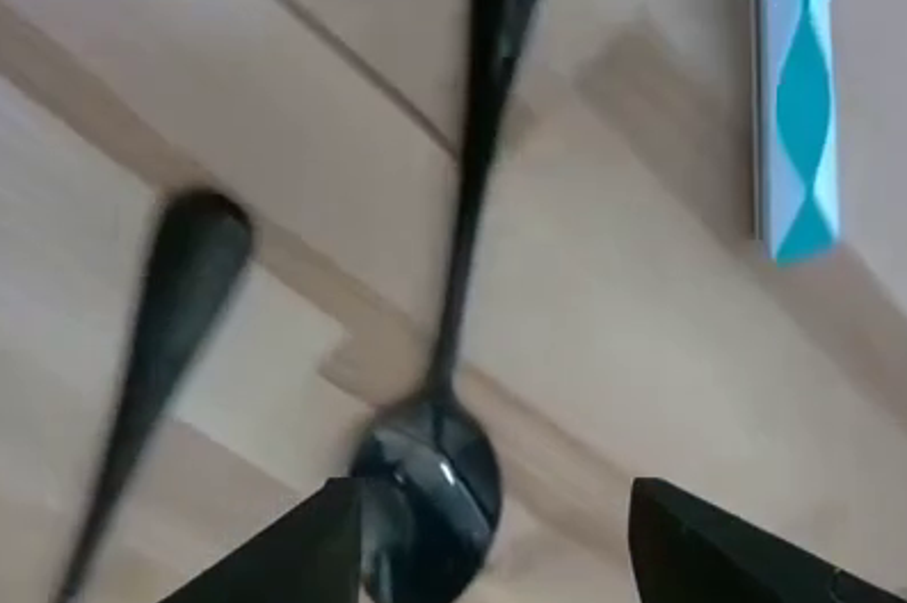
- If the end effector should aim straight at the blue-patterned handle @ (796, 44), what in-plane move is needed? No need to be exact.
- Right: 53 mm / up: 67 mm
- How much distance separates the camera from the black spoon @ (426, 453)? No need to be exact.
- Around 177 mm
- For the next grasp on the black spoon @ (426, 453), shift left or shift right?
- Left
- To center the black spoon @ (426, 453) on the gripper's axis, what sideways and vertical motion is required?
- Left: 15 mm / down: 20 mm
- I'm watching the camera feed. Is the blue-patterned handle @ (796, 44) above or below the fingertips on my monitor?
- Above
